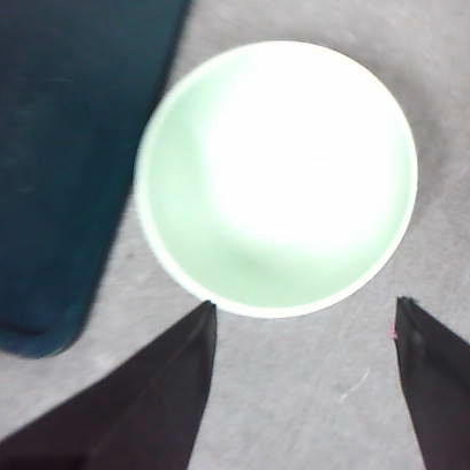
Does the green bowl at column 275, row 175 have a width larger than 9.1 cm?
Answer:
Yes
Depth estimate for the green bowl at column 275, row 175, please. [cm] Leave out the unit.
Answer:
30.8
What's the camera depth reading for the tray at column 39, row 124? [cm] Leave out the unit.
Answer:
31.9
